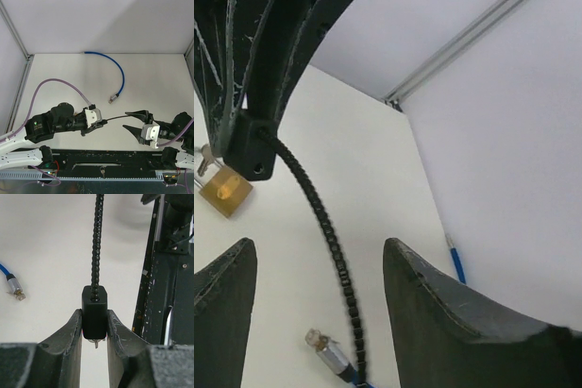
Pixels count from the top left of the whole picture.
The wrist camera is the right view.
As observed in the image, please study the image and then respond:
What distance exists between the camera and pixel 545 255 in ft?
2.56

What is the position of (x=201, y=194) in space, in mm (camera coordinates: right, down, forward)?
(-236, 0, 484)

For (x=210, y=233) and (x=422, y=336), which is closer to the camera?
(x=422, y=336)

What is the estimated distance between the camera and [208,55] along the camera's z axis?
18.9cm

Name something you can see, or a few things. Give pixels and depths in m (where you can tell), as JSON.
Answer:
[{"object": "cord", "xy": [332, 242]}, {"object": "brass padlock", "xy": [225, 193], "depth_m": 0.500}]

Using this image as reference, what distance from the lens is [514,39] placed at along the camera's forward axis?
91.4 cm

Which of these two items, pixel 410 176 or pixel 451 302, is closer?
pixel 451 302

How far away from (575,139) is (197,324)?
814mm

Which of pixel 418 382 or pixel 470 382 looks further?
pixel 418 382

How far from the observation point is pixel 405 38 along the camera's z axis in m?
0.95

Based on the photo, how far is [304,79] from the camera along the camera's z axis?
0.79 metres

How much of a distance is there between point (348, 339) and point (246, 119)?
44.1 cm

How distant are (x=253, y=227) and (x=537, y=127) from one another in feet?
1.92

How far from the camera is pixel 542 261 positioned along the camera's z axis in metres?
0.78

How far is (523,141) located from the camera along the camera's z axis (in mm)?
853

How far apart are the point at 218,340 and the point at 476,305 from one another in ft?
0.19

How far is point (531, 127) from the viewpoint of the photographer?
2.782 feet

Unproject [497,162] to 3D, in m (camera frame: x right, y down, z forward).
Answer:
(0.219, -0.066, 0.880)
